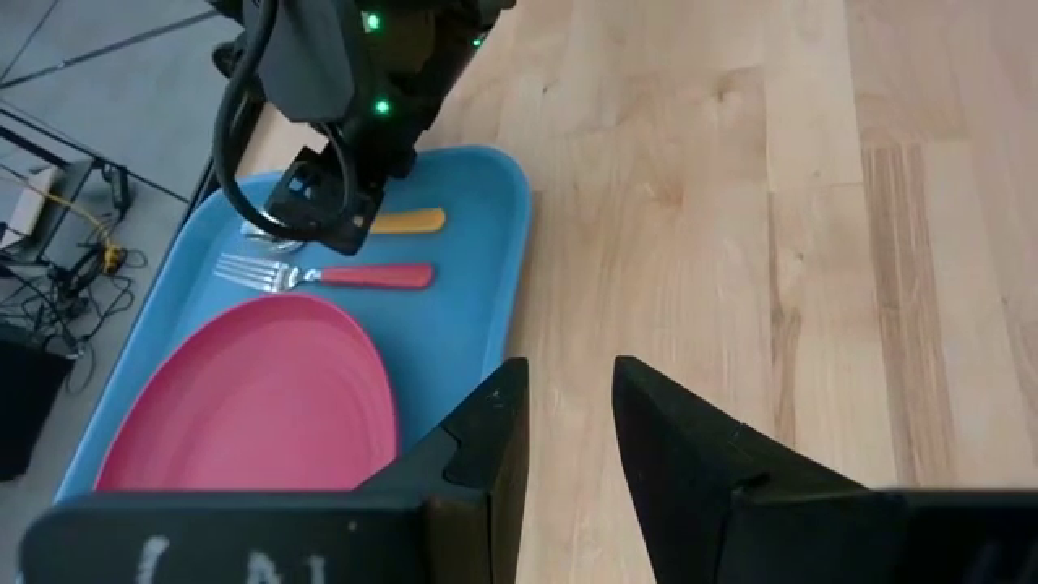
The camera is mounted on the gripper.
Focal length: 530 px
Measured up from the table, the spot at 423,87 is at 10.4 centimeters.
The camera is 27.4 centimeters above the table.
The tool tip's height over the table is 17.2 centimeters.
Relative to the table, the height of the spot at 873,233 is 0.0 centimeters.
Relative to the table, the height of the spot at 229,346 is 2.2 centimeters.
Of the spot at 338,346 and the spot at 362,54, the spot at 338,346 is lower.
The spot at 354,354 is 1.8 centimeters above the table.
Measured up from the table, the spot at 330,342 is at 1.7 centimeters.
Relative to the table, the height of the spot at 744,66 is 0.0 centimeters.
